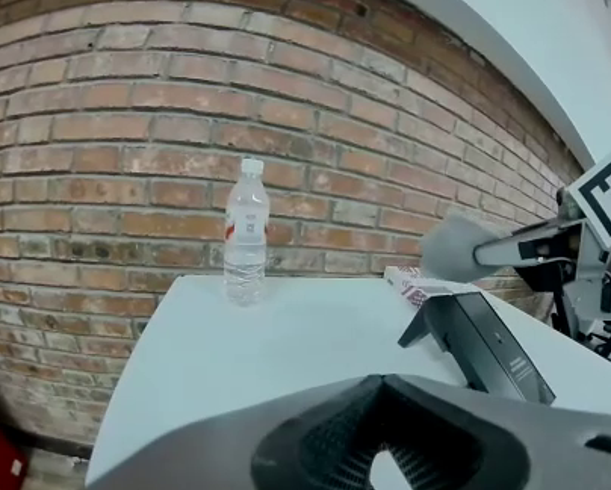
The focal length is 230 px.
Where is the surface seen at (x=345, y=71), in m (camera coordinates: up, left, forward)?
(0.372, -0.063, 0.431)

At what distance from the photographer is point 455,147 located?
520mm

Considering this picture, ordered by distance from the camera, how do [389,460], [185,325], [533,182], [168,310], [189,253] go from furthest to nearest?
1. [533,182]
2. [189,253]
3. [168,310]
4. [185,325]
5. [389,460]

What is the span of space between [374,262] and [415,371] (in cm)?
34.0

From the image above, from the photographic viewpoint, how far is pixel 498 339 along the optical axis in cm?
20.3

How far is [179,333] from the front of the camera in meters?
0.30

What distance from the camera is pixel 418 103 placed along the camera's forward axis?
0.47m

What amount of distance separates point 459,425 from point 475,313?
26.4 cm

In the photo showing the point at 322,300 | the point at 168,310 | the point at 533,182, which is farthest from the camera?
the point at 533,182

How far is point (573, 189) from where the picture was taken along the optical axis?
104 millimetres

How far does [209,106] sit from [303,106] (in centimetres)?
17.8

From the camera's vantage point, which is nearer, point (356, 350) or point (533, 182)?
point (356, 350)

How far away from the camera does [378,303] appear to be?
1.444ft

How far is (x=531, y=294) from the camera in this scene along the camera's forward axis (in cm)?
83.4

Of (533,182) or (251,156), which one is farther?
(533,182)

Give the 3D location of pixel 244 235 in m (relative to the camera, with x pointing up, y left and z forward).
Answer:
(0.015, 0.090, 0.348)

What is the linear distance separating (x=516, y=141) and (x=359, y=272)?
2.429ft

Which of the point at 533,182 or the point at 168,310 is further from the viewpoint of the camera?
the point at 533,182

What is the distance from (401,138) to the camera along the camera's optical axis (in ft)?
1.61

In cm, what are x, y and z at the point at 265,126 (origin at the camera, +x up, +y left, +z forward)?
(22.9, 8.6, 44.0)

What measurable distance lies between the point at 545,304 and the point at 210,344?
1807 millimetres

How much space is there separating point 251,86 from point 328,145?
191mm

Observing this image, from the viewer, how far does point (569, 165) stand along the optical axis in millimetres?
643
